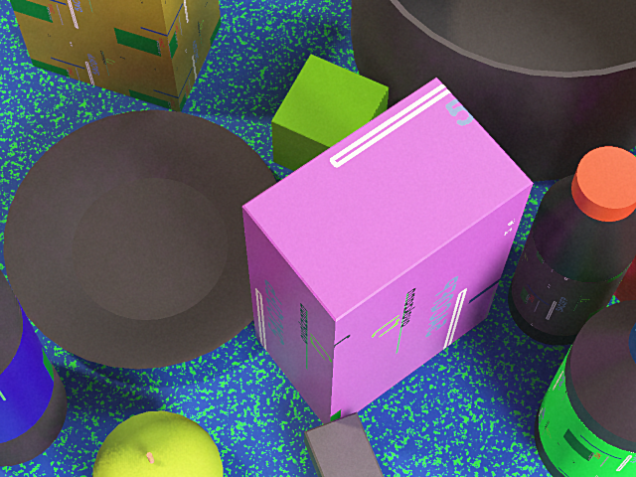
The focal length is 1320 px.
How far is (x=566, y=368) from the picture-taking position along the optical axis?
586 mm

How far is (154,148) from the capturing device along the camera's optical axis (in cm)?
72.2

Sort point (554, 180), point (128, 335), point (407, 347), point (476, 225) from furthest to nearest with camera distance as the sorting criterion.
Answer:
point (554, 180), point (128, 335), point (407, 347), point (476, 225)

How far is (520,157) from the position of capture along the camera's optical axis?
2.304 ft

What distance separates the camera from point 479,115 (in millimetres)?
671

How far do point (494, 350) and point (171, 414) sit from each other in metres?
0.175

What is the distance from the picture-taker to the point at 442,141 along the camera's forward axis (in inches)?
21.96

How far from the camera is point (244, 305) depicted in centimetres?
67.8

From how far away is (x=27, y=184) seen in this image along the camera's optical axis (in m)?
0.702

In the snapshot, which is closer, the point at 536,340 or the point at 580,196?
the point at 580,196

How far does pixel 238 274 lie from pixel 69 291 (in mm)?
89

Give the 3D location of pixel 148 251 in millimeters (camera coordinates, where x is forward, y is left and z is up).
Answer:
(705, 91, -7)

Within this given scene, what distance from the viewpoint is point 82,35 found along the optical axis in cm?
70.3

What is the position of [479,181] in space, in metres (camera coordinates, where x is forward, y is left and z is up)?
(0.550, -0.067, 0.024)

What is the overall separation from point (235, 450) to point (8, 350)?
15.4 cm

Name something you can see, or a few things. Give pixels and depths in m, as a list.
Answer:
- cube [323, 111]: 0.693 m
- box [382, 249]: 0.537 m

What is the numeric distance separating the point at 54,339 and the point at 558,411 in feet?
0.831

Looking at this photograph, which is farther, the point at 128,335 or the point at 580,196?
the point at 128,335
